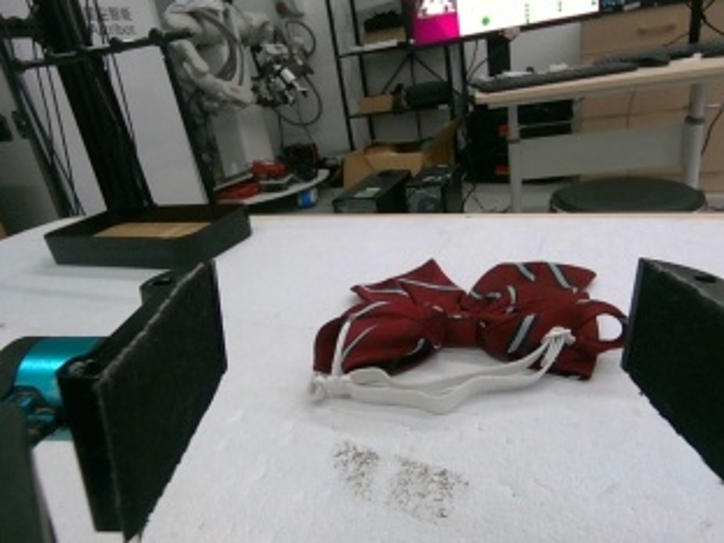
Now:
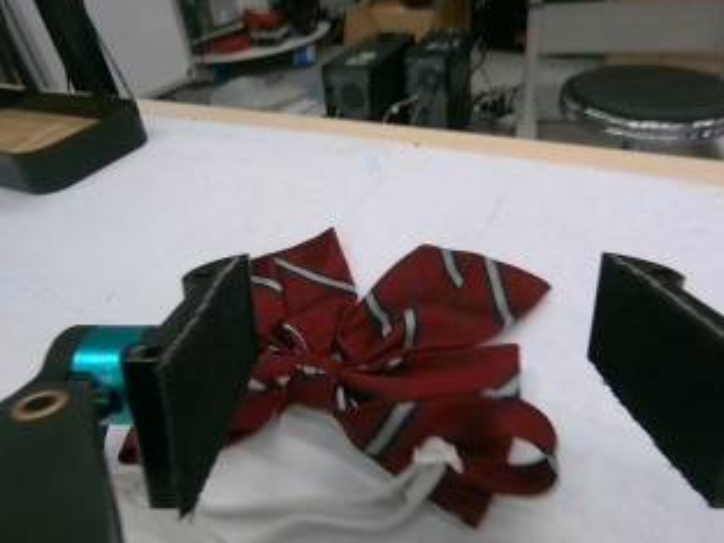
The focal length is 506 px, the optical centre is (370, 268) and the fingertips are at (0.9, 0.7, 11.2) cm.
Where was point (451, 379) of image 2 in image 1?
[552, 303]
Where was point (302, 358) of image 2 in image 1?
[448, 313]
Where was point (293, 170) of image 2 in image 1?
[380, 237]
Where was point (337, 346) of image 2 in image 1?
[466, 310]
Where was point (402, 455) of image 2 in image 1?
[533, 346]
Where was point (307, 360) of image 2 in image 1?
[453, 313]
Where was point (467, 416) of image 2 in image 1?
[570, 314]
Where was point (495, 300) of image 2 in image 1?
[560, 284]
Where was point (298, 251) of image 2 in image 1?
[412, 274]
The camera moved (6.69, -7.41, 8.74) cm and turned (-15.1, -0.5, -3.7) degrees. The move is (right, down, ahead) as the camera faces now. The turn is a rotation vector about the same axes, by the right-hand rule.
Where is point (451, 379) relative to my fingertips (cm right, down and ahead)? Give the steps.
Same point in image 1: (552, 303)
Lens distortion: small
Corrected for the turn = (552, 303) rotated by (15.1, 0.5, 3.7) degrees = (561, 181)
Parallax in y = 181 − 379 = -198 px
Pixels from centre = 181 − 268 = -87 px
Depth = (focal length × move down − pixels from centre × move ahead) / parallax = (506 × (-7.41) − (-87) × 8.74) / (-198) = (-3749.46 − (-760.38)) / (-198) = -2989.08 / (-198) = 15.1 cm
Right of the camera = (x − centre x) × depth / focal length = (451 − 370) × 15.1 / 506 = 2.4 cm
Down from the camera = (y − centre y) × depth / focal length = (379 − 268) × 15.1 / 506 = 3.3 cm
From the fingertips = (right, down, depth) − fingertips = (2.4, 3.3, 15.1) − (0.9, 0.7, 11.2) = (1.5, 2.6, 3.9) cm
Would the fingertips close on that exact spot? no
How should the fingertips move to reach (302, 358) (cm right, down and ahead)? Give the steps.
Same point in image 1: (448, 313)
Lens distortion: small
Corrected for the turn = (448, 313) rotated by (15.1, 0.5, 3.7) degrees = (455, 184)
Parallax in y = 184 − 358 = -174 px
Pixels from centre = 184 − 268 = -84 px
Depth = (focal length × move down − pixels from centre × move ahead) / parallax = (506 × (-7.41) − (-84) × 8.74) / (-174) = (-3749.46 − (-734.16)) / (-174) = -3015.3 / (-174) = 17.3 cm
Right of the camera = (x − centre x) × depth / focal length = (302 − 370) × 17.3 / 506 = -2.3 cm
Down from the camera = (y − centre y) × depth / focal length = (358 − 268) × 17.3 / 506 = 3.1 cm
From the fingertips = (right, down, depth) − fingertips = (-2.3, 3.1, 17.3) − (0.9, 0.7, 11.2) = (-3.2, 2.4, 6.1) cm
Would the fingertips close on that exact spot? no
